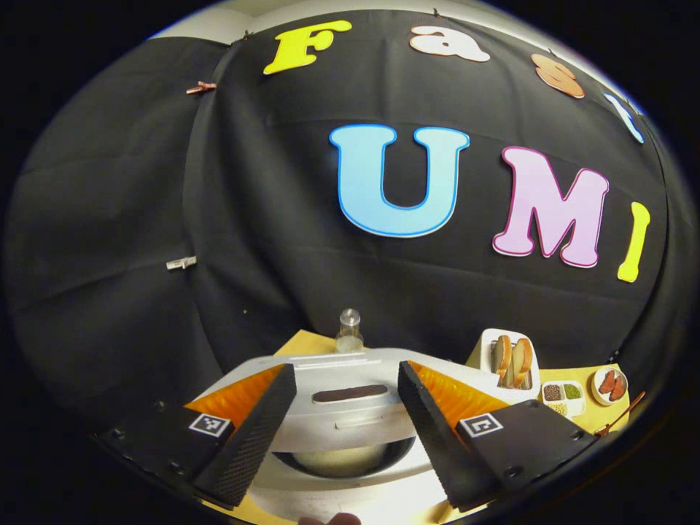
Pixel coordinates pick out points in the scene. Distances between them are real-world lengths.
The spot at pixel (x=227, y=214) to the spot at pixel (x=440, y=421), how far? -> about 28.9 in
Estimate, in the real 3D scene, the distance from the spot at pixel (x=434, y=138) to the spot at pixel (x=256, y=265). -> about 24.4 in
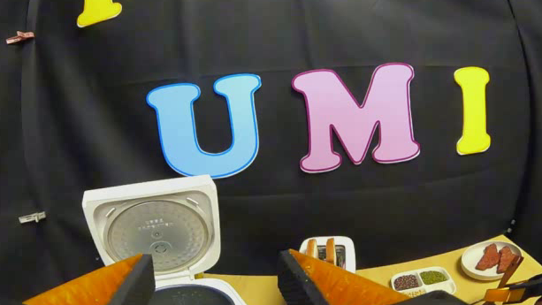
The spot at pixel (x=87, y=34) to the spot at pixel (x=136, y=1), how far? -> about 8.0 in
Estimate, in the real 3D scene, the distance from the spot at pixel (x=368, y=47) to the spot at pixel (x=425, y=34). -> about 8.3 in
